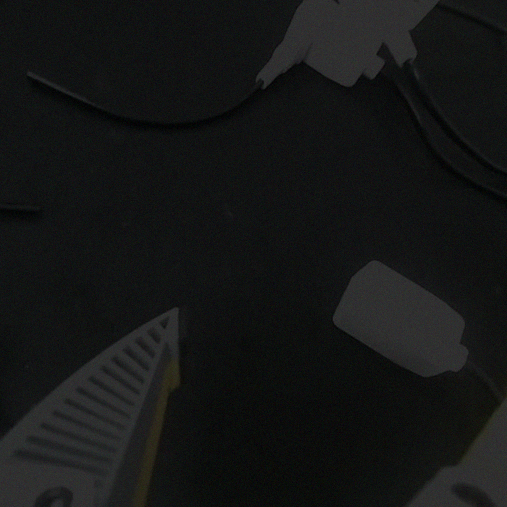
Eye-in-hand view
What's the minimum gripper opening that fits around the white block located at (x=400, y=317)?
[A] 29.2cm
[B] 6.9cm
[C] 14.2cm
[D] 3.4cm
D
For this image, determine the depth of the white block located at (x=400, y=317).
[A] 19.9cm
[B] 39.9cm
A
